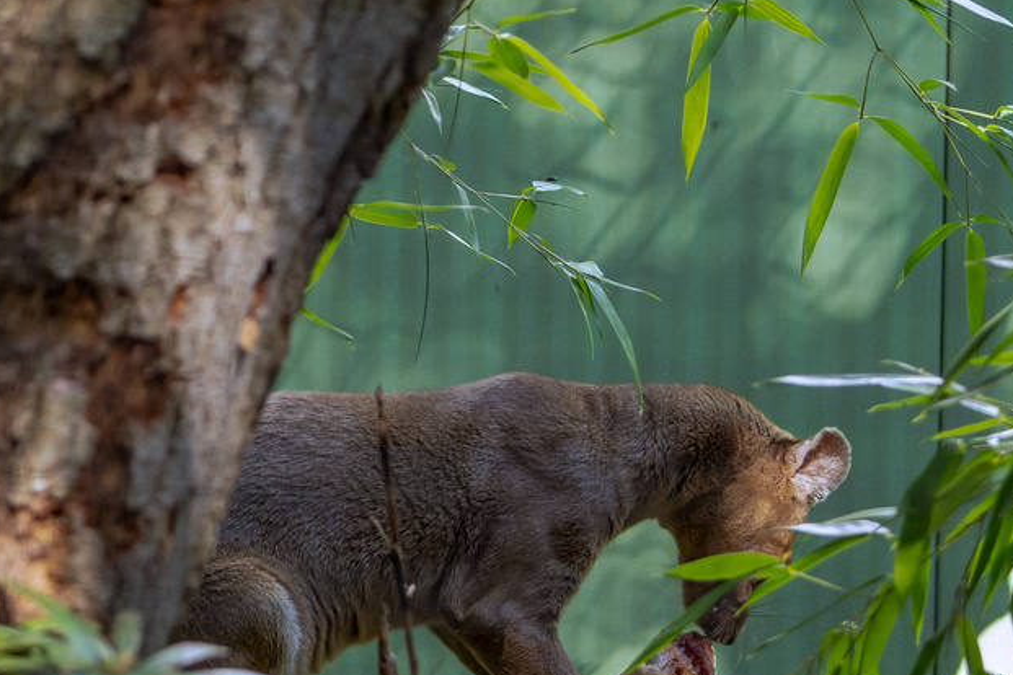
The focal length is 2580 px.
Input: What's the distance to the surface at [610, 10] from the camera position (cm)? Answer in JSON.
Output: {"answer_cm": 260.2}
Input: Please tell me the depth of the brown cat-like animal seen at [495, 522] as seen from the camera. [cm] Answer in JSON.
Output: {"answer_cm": 236.3}
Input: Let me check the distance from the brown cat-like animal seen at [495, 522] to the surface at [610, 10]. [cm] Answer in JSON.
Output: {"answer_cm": 57.5}
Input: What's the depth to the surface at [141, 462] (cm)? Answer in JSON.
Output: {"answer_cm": 112.8}
